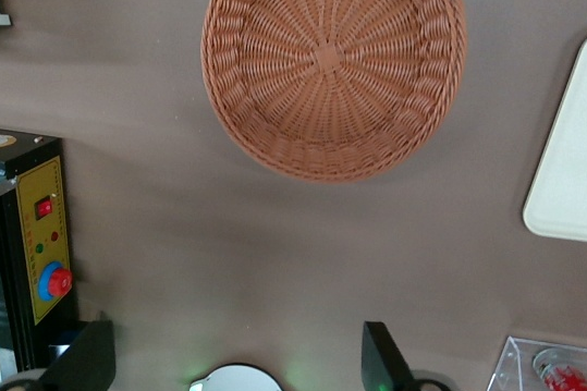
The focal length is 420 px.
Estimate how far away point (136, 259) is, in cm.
67.5
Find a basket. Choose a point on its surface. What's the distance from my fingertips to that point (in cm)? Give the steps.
Where the fingertips would meet: pixel (241, 328), depth: about 16.3 cm
Basket: pixel (333, 32), depth: about 50.3 cm
Forward = object depth - fingertip depth = 50.3 - 16.3 = 34.0 cm
Right of the fingertips: about 8.5 cm
Down from the fingertips: about -24.5 cm
Straight-line distance = sqrt(forward^2 + right^2 + down^2) = sqrt(34.0^2 + 8.5^2 + (-24.5)^2) = 42.8 cm
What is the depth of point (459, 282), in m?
0.617
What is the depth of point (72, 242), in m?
0.677
